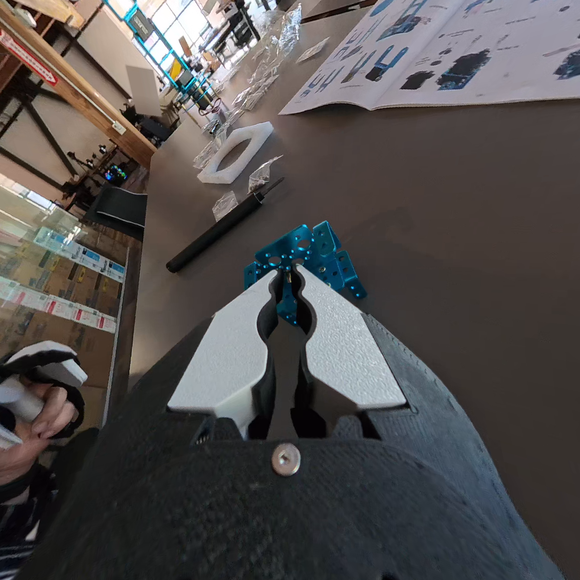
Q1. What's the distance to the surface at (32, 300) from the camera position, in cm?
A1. 235.6 centimeters

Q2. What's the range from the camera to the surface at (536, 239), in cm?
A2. 12.5 centimeters

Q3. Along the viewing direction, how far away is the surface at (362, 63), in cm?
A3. 29.8 centimeters

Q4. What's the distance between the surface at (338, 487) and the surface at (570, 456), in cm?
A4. 10.4 centimeters

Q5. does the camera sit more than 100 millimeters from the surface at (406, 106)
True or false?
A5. True

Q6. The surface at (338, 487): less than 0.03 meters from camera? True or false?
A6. False

